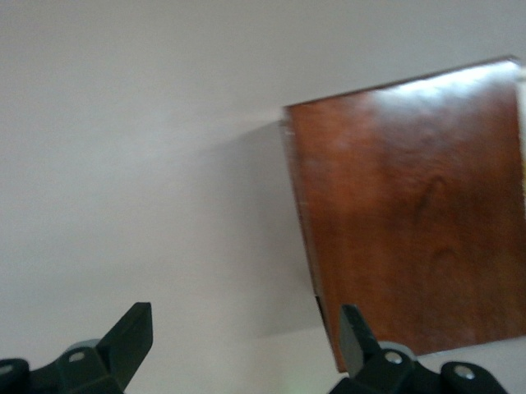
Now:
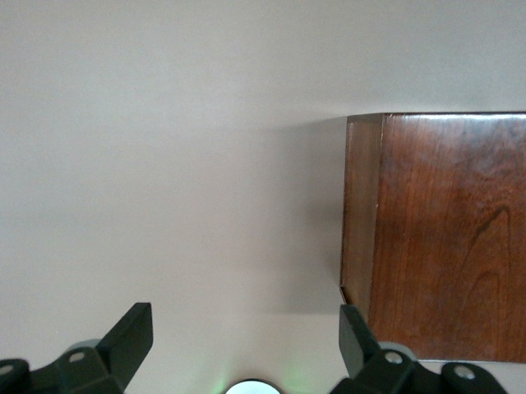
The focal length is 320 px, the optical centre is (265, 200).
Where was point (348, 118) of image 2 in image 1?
[280, 122]
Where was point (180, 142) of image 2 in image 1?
[119, 181]
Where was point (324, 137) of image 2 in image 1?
[261, 146]
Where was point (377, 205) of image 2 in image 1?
[306, 203]
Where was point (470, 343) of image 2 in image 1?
[445, 331]
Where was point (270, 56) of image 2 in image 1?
[189, 77]
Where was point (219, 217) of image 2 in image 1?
[175, 250]
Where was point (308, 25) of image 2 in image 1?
[219, 40]
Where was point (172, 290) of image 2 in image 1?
hidden
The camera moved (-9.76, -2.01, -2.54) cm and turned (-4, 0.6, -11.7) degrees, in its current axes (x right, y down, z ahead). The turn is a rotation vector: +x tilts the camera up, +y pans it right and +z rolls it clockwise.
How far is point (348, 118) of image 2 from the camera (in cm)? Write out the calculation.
Match in image 1: (280, 122)
Lens distortion: small
Without the rotation = (280, 122) rotated by (4, -0.6, 11.7) degrees = (295, 103)
Shift in x = 295 - 348 = -53 px
Pixels from centre = 295 - 265 = 30 px
Depth = (focal length · move right - pixels from centre · move ahead) / shift = (320 · (-9.76) - 30 · (-2.54)) / (-53) = (-3123.2 - (-76.2)) / (-53) = -3047 / (-53) = 57.5 cm
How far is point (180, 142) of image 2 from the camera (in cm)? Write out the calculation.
Match in image 1: (119, 181)
Lens distortion: small
Without the rotation = (119, 181) rotated by (4, -0.6, 11.7) degrees = (123, 128)
Shift in x = 123 - 180 = -57 px
Pixels from centre = 123 - 265 = -142 px
Depth = (focal length · move right - pixels from centre · move ahead) / shift = (320 · (-9.76) - (-142) · (-2.54)) / (-57) = (-3123.2 - 360.68) / (-57) = -3483.88 / (-57) = 61.1 cm
